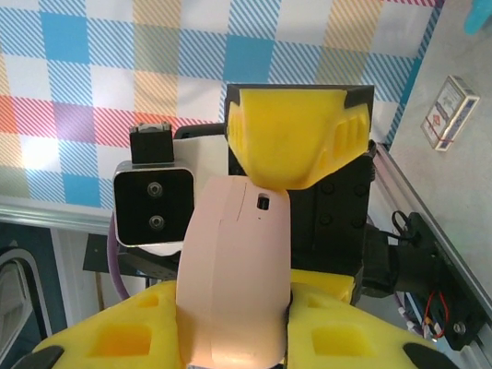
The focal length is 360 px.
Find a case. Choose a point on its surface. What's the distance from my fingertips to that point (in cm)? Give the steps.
Where the fingertips would meet: pixel (231, 305), depth ≈ 9.3 cm
Case: pixel (450, 113), depth ≈ 48.0 cm
Forward = object depth - fingertip depth = 48.0 - 9.3 = 38.7 cm
Right of the fingertips ≈ 29.8 cm
Down from the fingertips ≈ -10.9 cm
Distance = sqrt(forward^2 + right^2 + down^2) = sqrt(38.7^2 + 29.8^2 + (-10.9)^2) = 50.0 cm
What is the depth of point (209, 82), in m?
0.707
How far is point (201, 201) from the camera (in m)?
0.097
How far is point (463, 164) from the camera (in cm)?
47.0
